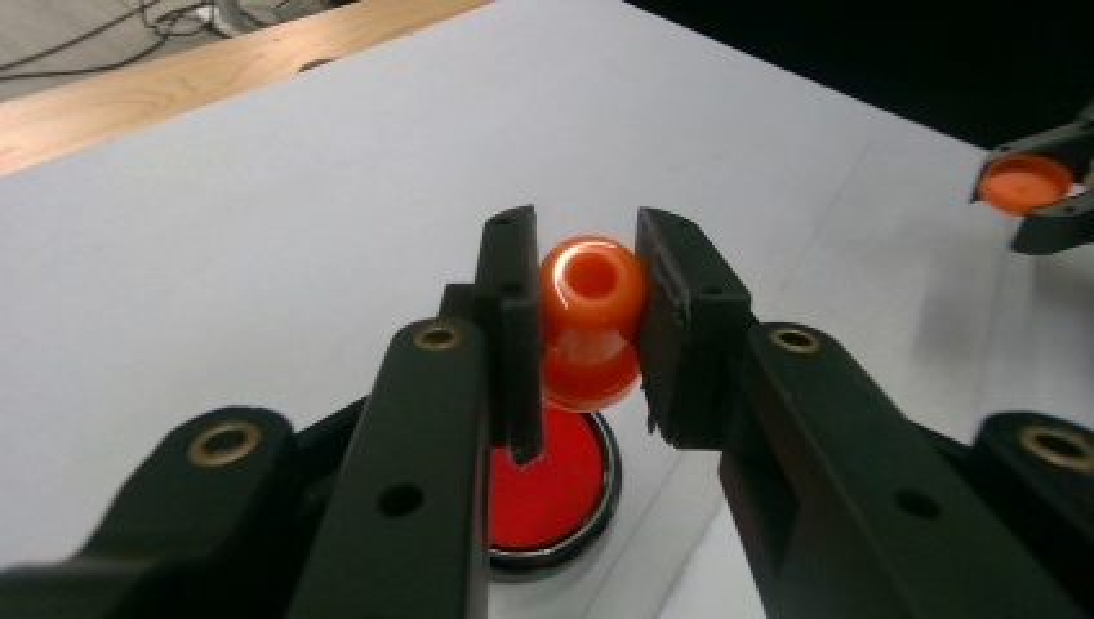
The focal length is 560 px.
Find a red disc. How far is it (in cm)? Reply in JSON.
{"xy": [545, 496], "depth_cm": 16.9}
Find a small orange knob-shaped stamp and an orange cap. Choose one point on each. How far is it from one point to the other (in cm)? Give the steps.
Small orange knob-shaped stamp: pixel (589, 274), depth ≈ 10.2 cm
Orange cap: pixel (1028, 181), depth ≈ 21.6 cm
Gap across the image ≈ 18.5 cm
Depth gap = 21.6 − 10.2 = 11.4 cm
Straight-line distance = √(gap across the image² + depth gap²) = √(18.5² + 11.4²) = 21.7 cm
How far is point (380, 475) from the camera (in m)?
0.053
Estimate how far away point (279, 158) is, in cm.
27.6
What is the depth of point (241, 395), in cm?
18.7
